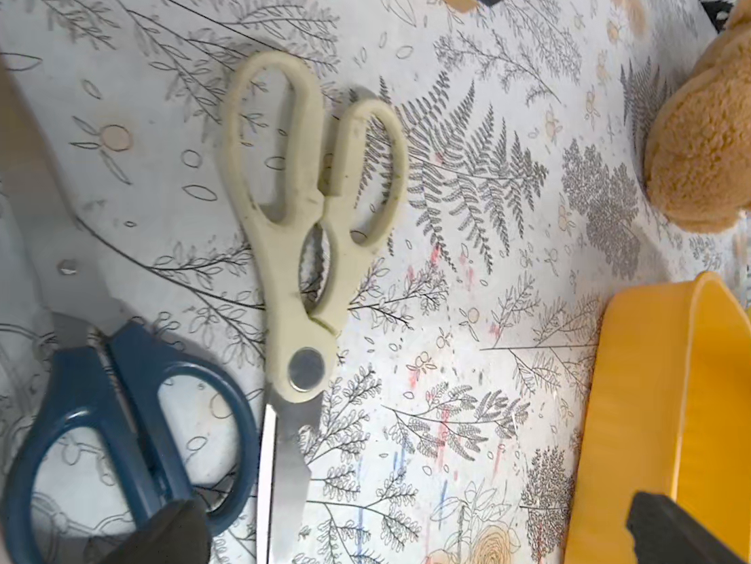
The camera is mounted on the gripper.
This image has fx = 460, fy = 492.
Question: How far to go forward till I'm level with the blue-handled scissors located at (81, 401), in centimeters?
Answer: The blue-handled scissors located at (81, 401) is 3.2 cm ahead.

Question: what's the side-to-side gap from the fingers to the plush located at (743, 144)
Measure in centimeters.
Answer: 24.7 cm to the right, roughly.

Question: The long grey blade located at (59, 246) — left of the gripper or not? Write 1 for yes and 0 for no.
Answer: 1

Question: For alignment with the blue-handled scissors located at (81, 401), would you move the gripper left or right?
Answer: Left.

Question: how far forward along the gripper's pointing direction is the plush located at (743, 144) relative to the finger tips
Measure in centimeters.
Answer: 27.4 cm ahead.

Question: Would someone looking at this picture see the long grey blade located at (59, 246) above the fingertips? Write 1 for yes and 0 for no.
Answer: 1.

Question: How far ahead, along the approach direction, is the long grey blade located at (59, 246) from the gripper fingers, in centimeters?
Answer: Close to 5.5 cm.

